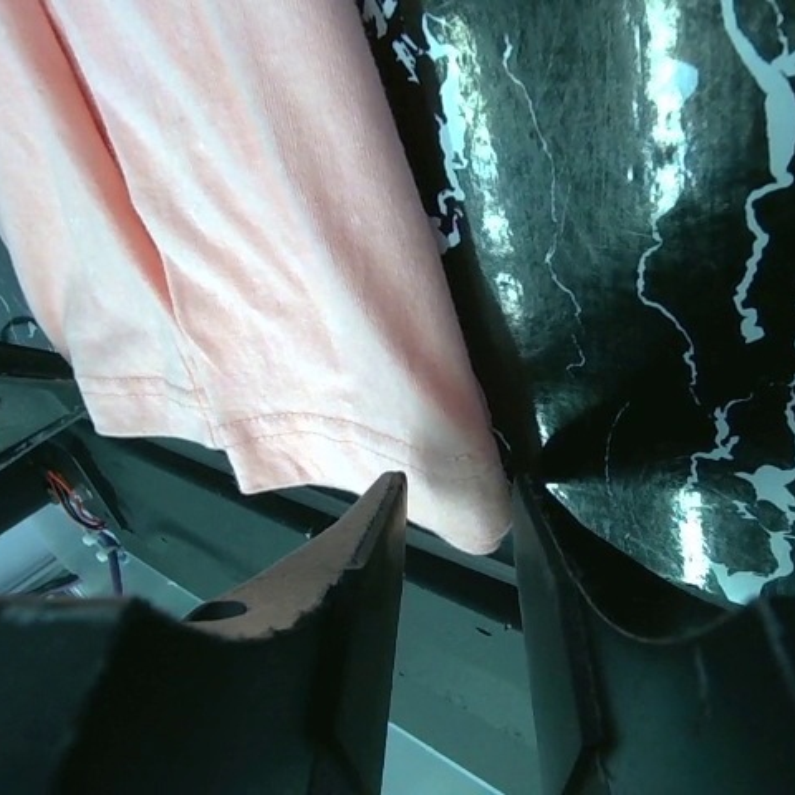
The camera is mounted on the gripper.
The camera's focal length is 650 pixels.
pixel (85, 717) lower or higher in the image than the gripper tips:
lower
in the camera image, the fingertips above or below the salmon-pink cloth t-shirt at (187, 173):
below
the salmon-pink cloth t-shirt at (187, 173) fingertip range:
103mm
